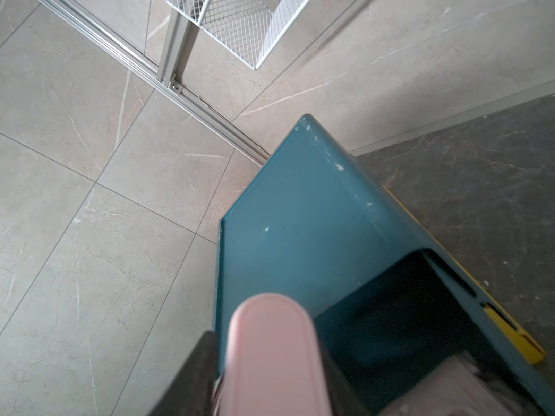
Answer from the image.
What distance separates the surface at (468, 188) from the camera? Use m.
0.326 m.
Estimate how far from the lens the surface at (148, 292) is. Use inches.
21.2 in.
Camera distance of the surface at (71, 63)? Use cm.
48.2 cm.
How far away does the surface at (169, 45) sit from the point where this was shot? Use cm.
45.1 cm.
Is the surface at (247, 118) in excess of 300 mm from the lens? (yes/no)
Yes.
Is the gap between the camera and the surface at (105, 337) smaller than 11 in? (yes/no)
No.
